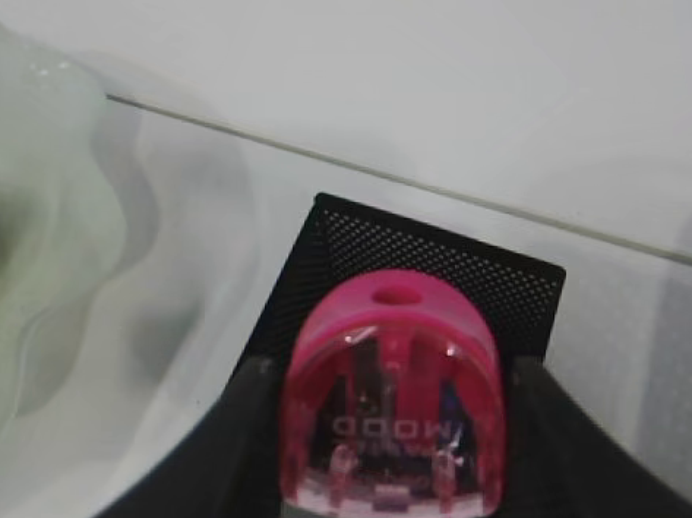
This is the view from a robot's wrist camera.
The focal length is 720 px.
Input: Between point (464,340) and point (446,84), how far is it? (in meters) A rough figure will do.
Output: 0.27 meters
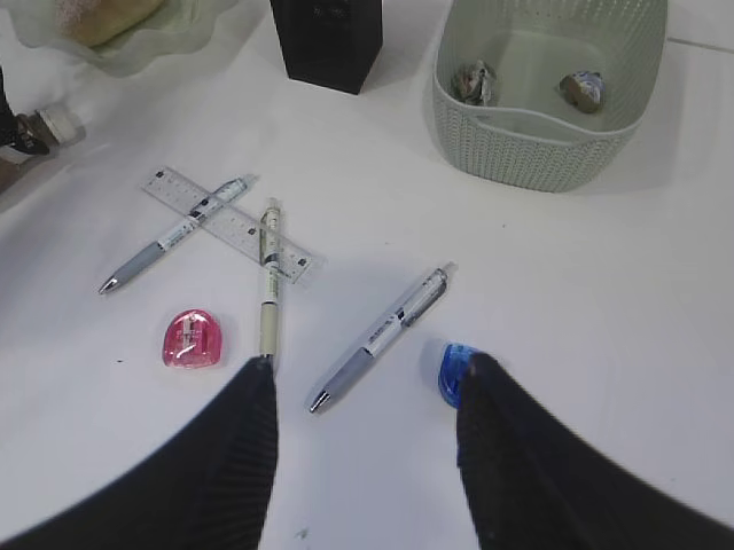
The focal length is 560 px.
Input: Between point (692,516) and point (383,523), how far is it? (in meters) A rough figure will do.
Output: 0.32 meters
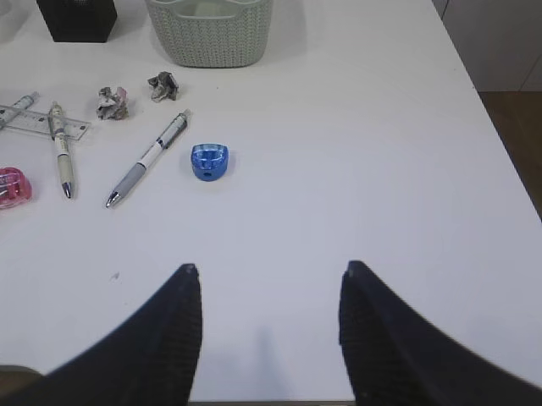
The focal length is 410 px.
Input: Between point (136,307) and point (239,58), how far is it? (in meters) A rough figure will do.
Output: 0.33 meters
